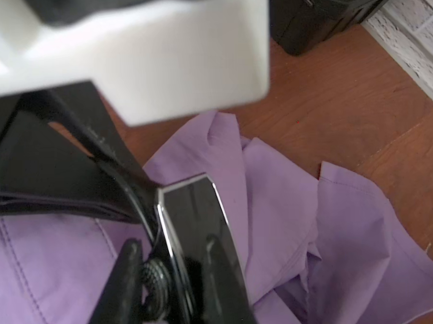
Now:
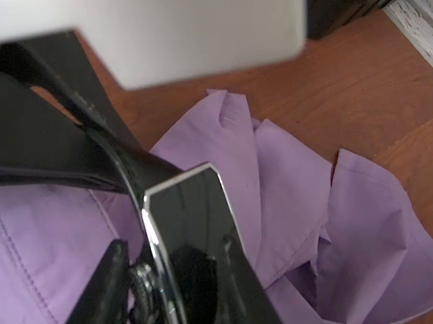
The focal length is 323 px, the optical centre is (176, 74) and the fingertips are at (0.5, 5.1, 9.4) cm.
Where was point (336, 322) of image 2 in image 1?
out of view
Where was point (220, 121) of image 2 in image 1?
[208, 139]
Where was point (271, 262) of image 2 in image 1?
[259, 277]
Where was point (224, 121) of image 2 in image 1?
[212, 139]
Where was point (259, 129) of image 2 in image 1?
[248, 147]
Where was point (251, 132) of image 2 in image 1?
[240, 150]
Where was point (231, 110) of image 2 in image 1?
[220, 128]
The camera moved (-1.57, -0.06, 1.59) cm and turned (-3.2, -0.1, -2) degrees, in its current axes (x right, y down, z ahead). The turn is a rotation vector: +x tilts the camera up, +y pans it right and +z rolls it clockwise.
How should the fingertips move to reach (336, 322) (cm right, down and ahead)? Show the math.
Match in image 1: out of view, so can't triangulate
Depth ≈ 26.8 cm
Right of the camera ≈ 13.4 cm
Down from the camera ≈ 19.3 cm
Offset = (right, down, depth) − fingertips = (13.4, 19.3, 26.8) − (0.5, 5.1, 9.4) = (12.9, 14.2, 17.4) cm
Would closing now pinch that exact spot? no
